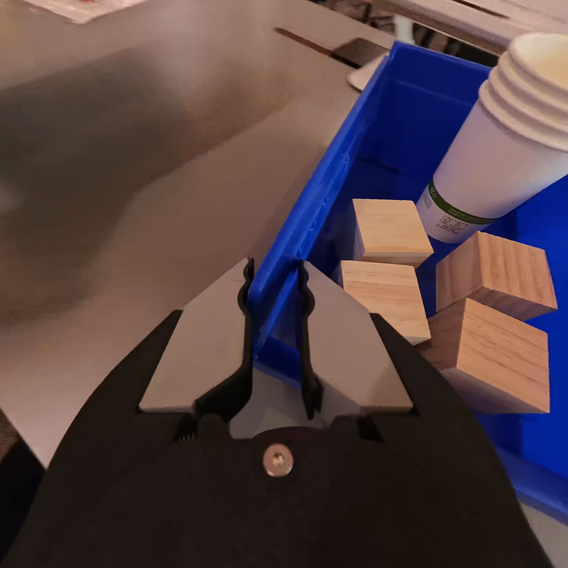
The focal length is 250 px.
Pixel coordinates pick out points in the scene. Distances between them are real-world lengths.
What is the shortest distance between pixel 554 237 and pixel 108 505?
0.312 metres

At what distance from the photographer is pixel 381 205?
193 millimetres

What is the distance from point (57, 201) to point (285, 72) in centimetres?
36.2

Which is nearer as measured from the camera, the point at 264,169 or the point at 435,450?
the point at 435,450

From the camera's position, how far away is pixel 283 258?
0.120 m

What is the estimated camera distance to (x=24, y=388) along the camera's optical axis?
0.162 metres

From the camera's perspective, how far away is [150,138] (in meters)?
0.288

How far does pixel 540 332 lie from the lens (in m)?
0.153

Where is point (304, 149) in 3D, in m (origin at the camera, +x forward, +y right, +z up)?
(0.309, 0.025, 0.162)

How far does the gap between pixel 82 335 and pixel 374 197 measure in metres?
0.294

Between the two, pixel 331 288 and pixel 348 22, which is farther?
pixel 348 22

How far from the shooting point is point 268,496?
45 mm

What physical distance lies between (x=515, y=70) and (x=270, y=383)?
0.242 metres

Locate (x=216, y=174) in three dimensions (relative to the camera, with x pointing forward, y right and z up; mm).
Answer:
(273, -73, 118)

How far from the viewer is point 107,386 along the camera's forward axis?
6.6 cm

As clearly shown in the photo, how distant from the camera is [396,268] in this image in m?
0.169

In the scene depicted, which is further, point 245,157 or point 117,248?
point 245,157
